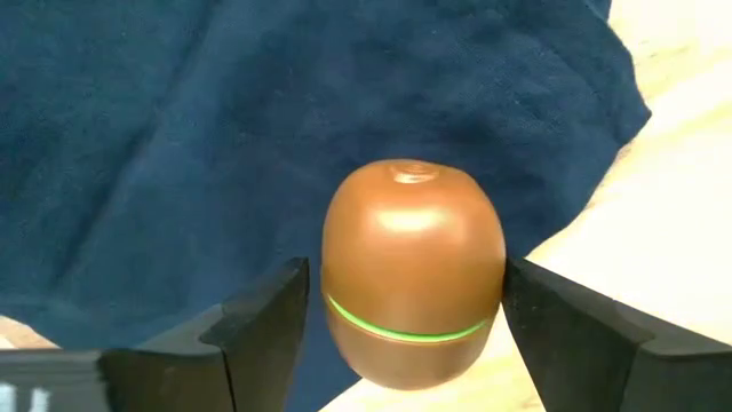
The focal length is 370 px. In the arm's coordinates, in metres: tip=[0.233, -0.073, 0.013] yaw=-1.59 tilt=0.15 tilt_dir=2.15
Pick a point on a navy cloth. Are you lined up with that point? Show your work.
Navy cloth: pixel (229, 136)
Going straight down, the gripper lands at: (409, 269)
Offset right in the picture ≈ -0.057 m
Offset up in the picture ≈ 0.034 m
Picture right, in the arm's axes = (cos(yaw), sin(yaw)) = (cos(-1.59), sin(-1.59)) = (-0.019, -1.000)
Picture up, in the arm's axes = (-sin(yaw), cos(yaw)) = (1.000, -0.019)
Move = offset right × picture right + offset up × picture up = -0.057 × (-0.019, -1.000) + 0.034 × (1.000, -0.019) = (0.035, 0.056) m
Target = tip + move = (0.233, -0.073) + (0.035, 0.056) = (0.268, -0.017) m
Length of the move = √(0.035² + 0.056²) = 0.066 m
Lined up (within 0.02 m)? 0.066 ≥ 0.02, so no
